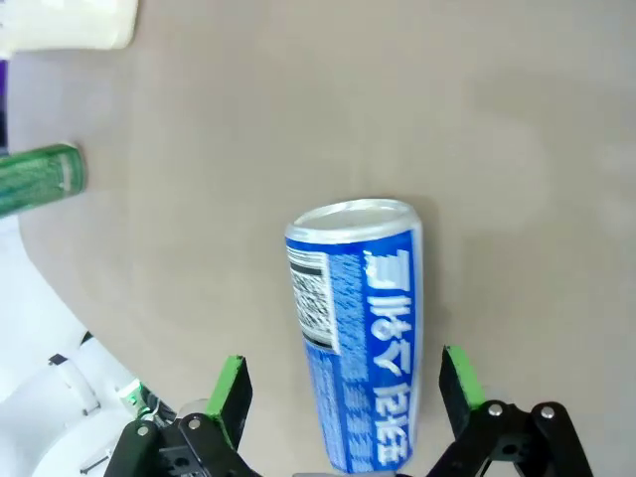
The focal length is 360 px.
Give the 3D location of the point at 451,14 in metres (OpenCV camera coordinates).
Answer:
(0.055, -0.093, 0.116)

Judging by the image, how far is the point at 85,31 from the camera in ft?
0.55

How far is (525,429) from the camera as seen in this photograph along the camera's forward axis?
0.08 meters

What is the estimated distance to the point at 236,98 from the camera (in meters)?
0.18

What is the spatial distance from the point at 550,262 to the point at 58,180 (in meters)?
0.36

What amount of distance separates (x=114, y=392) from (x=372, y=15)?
61.8 cm

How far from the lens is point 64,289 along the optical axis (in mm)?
418

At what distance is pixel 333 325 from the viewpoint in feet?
0.44

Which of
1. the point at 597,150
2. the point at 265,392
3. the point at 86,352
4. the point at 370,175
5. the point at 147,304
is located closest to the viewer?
the point at 597,150

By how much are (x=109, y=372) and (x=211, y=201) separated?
0.47 metres

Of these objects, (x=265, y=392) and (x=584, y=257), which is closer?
(x=584, y=257)

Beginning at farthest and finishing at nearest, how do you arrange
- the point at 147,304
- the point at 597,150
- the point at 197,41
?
the point at 147,304 → the point at 197,41 → the point at 597,150

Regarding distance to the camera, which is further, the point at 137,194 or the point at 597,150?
the point at 137,194

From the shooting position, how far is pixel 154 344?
1.026 ft

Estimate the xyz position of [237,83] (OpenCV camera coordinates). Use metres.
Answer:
(-0.043, -0.087, 0.176)

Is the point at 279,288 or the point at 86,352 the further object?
the point at 86,352

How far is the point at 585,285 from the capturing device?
12.3 cm

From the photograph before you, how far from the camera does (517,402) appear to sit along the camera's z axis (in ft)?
0.51

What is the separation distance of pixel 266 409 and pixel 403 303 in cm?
18.0

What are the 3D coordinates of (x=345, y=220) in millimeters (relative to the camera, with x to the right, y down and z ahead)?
(11, -9, 132)

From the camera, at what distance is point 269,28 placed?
0.16 metres

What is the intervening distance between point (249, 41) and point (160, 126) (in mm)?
91

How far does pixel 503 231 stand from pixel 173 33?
0.714 feet
